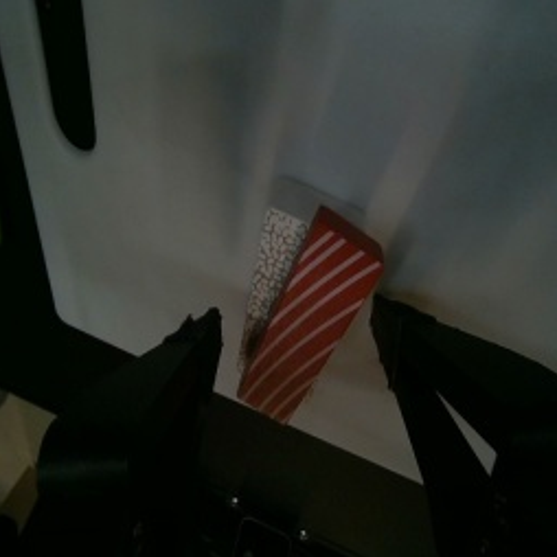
Not the pixel distance, the real one: how far is point (455, 257) from point (446, 154)? I need it in cm.
They're about 3.5cm apart.
Which is the more faraway one, point (18, 112) or the white cutting board at (262, 108)?
Point (18, 112) is deeper.
Quick one: depth of point (44, 106)? I need it in cm.
Around 16.2cm.
What's the range from the camera to point (132, 268)? I need it in cm.
It's about 19.6cm away.
Along the viewing direction, how far away is point (446, 154)? I need it in cm.
It's about 13.0cm away.
What depth does the camera see point (415, 143) at? I need it in cm.
It's roughly 13.1cm from the lens.
